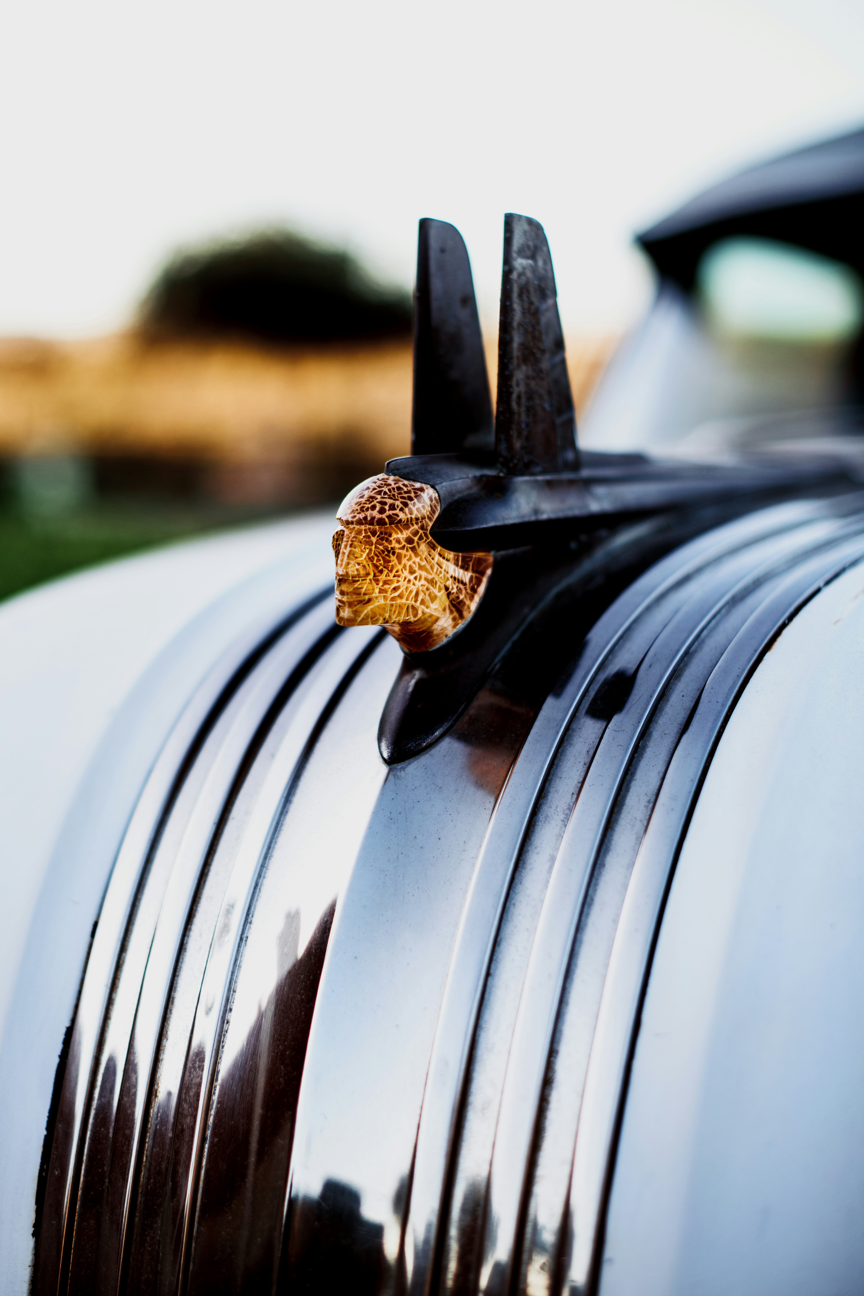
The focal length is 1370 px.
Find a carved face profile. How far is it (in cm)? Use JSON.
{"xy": [402, 565], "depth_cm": 37.8}
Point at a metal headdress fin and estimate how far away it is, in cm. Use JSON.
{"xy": [531, 362], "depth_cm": 42.3}
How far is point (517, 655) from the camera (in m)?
0.419
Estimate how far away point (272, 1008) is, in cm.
38.5
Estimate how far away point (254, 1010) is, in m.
0.387
